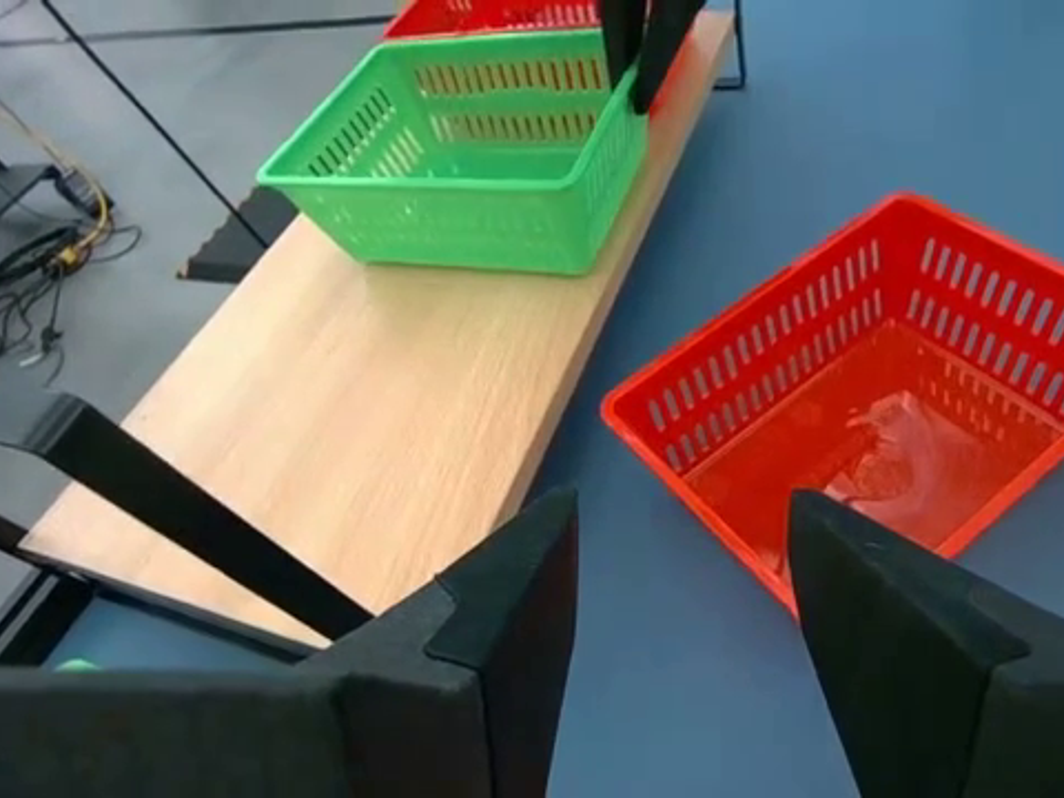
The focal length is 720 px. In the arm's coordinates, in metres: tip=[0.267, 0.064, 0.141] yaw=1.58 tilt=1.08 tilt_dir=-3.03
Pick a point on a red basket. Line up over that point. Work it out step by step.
Red basket: pixel (903, 400)
Where the gripper would land: (750, 781)
Gap right in the picture ~ 0.078 m
Gap up in the picture ~ 0.135 m
Picture right, in the arm's axes = (cos(yaw), sin(yaw)) = (cos(1.58), sin(1.58)) = (-0.009, 1.000)
Picture up, in the arm's axes = (-sin(yaw), cos(yaw)) = (-1.000, -0.009)
Move = gap right * picture right + gap up * picture up = 0.078 * (-0.009, 1.000) + 0.135 * (-1.000, -0.009) = (-0.136, 0.077) m
Goal = tip + move = (0.267, 0.064) + (-0.136, 0.077) = (0.131, 0.141) m
Length of the move = sqrt((-0.136)**2 + 0.077**2) = 0.156 m
Lined up before the move (within 0.02 m)? 0.156 >= 0.02, so no
